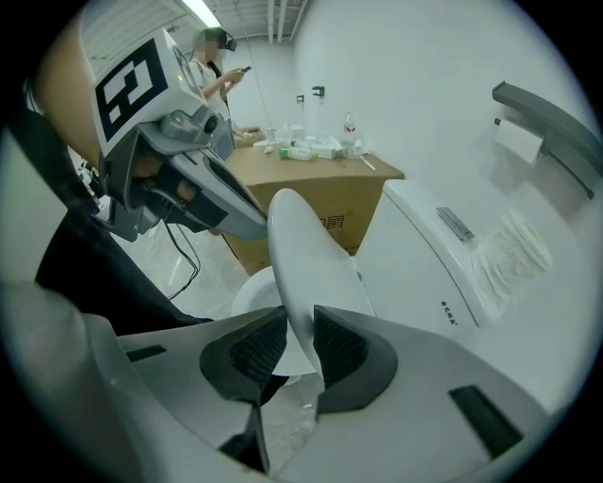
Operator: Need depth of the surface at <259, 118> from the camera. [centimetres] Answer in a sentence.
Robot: The photo places the surface at <259, 118> at a depth of 263.6 cm.
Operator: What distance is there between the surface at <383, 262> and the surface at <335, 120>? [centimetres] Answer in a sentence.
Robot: Taking depth into account, the surface at <383, 262> and the surface at <335, 120> are 124.6 cm apart.
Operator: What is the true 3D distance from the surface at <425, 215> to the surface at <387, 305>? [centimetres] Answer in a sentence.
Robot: The direct distance between the surface at <425, 215> and the surface at <387, 305> works out to 24.4 cm.
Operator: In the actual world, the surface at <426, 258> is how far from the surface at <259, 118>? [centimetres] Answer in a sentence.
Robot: As the crow flies, the surface at <426, 258> to the surface at <259, 118> is 388.7 cm.
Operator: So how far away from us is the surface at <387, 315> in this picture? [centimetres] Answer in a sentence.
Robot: In camera coordinates, the surface at <387, 315> has a depth of 31.7 cm.
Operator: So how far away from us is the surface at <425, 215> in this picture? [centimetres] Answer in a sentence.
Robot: In camera coordinates, the surface at <425, 215> has a depth of 21.5 cm.
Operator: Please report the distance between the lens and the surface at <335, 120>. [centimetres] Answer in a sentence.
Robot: From where the picture was taken, the surface at <335, 120> is about 98.5 cm away.
